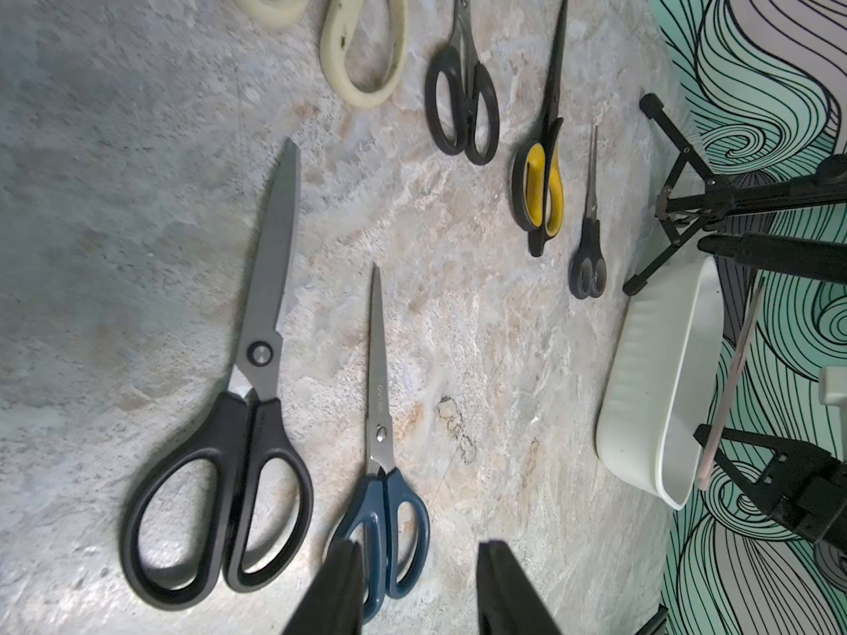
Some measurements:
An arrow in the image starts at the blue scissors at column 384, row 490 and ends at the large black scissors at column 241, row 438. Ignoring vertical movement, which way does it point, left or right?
left
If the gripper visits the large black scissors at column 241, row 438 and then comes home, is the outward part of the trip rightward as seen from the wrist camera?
no
